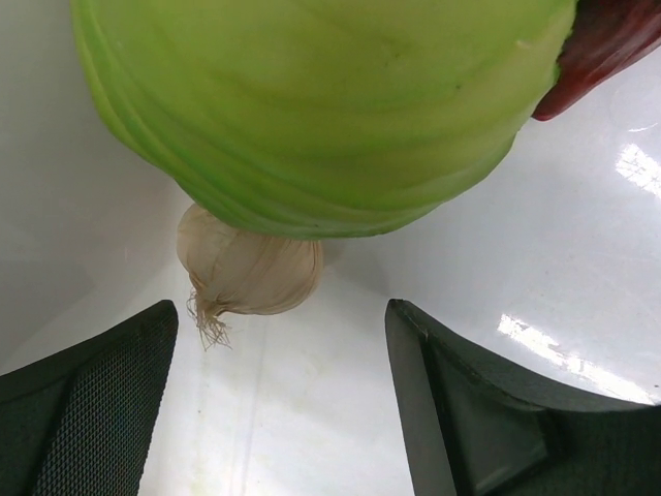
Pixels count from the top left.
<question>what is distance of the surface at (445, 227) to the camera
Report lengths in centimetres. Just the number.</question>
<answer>14.9</answer>
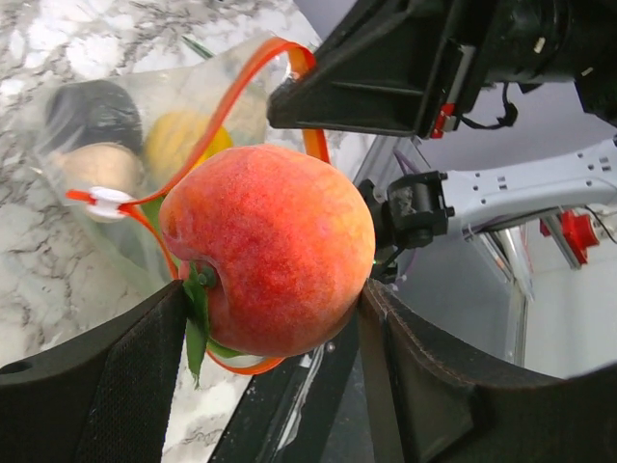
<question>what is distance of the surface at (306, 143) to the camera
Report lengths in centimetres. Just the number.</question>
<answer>23.6</answer>
